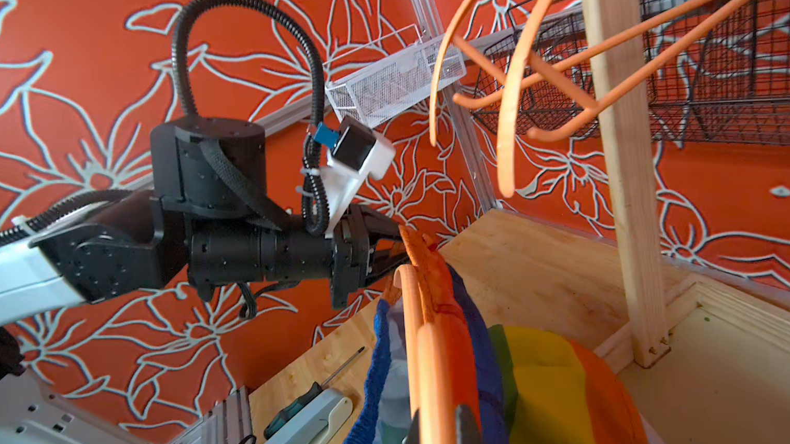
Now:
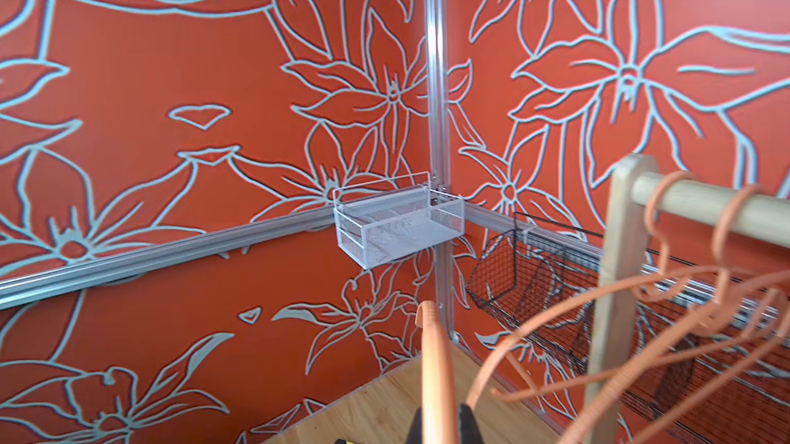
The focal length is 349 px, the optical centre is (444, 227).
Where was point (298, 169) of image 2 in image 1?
[275, 56]
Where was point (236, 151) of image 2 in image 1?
[205, 50]
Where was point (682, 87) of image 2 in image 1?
out of view
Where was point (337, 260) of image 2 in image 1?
hidden
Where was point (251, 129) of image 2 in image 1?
[212, 22]
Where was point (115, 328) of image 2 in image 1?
hidden
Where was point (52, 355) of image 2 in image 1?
hidden
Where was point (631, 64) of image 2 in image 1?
out of view
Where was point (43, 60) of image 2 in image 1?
out of view
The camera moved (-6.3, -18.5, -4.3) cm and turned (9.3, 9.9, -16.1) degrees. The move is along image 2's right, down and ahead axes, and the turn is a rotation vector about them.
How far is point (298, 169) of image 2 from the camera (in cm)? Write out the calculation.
In image 1: (275, 56)
Lens distortion: small, but non-square pixels can throw off triangulation
Estimated depth ≈ 70.4 cm
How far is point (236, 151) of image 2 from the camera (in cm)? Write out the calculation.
In image 1: (205, 50)
Lens distortion: small, but non-square pixels can throw off triangulation
Estimated depth ≈ 63.1 cm
